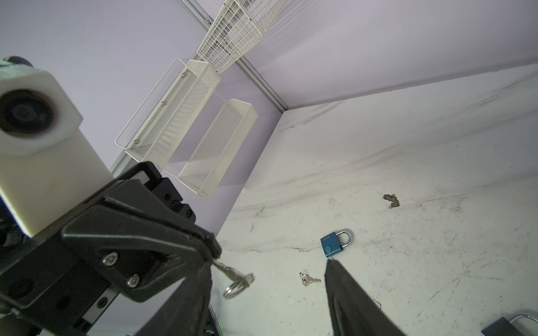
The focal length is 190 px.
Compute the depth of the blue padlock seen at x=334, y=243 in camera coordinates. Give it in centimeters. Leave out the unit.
37.7
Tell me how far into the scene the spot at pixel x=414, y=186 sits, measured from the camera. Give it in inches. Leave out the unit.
13.4
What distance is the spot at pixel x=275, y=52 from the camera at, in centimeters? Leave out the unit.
64.0
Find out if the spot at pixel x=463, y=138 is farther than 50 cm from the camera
no
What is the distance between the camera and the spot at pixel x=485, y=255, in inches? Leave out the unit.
9.6
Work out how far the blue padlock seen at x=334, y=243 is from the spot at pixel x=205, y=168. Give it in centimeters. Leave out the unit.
48.5
